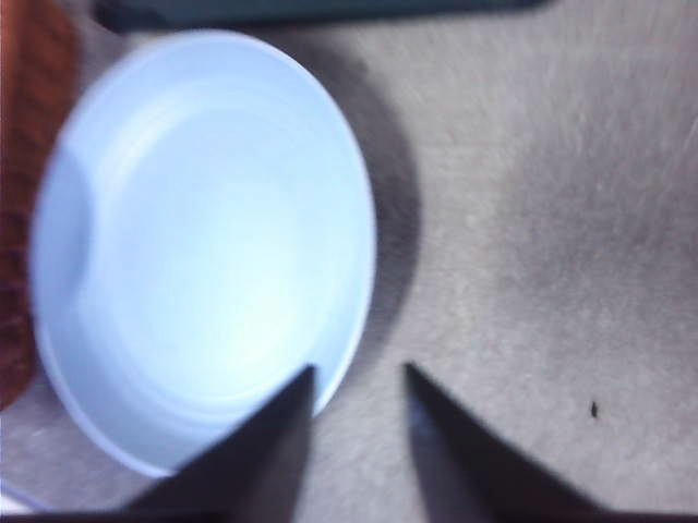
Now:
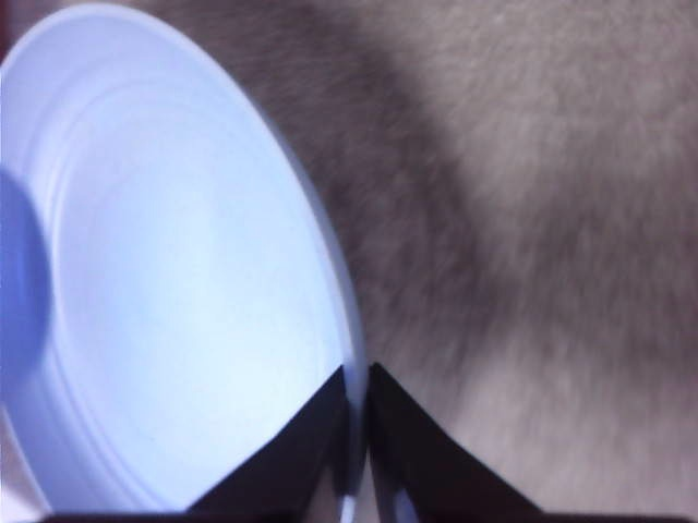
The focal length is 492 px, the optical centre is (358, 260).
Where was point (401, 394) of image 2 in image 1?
on the gripper
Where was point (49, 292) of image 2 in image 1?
[81, 288]
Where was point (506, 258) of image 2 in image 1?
[424, 235]
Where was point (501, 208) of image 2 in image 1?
[420, 203]
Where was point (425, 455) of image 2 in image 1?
on the gripper
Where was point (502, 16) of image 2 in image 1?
[417, 92]
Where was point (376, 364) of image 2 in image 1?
on the gripper
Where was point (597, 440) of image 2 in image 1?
[483, 347]
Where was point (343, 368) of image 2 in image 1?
on the gripper
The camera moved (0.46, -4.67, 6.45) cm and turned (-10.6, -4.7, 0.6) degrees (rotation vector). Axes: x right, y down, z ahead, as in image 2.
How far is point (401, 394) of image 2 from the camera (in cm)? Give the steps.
Same point in image 1: it moves with the camera, so can't triangulate
Estimated depth ≈ 10.4 cm
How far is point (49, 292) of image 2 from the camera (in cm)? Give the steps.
Same point in image 1: (81, 288)
Lens distortion: small
With the camera's turn undone = (81, 288) rotated by (10.6, 4.7, -0.6) degrees = (130, 200)
Parallax in y = 200 - 292 = -92 px
Pixels from centre = 200 - 260 = -60 px
Depth = (focal length · move down - pixels from centre · move ahead) / parallax = (492 · (-4.67) - (-60) · 6.45) / (-92) = (-2297.64 - (-387)) / (-92) = -1910.64 / (-92) = 20.8 cm
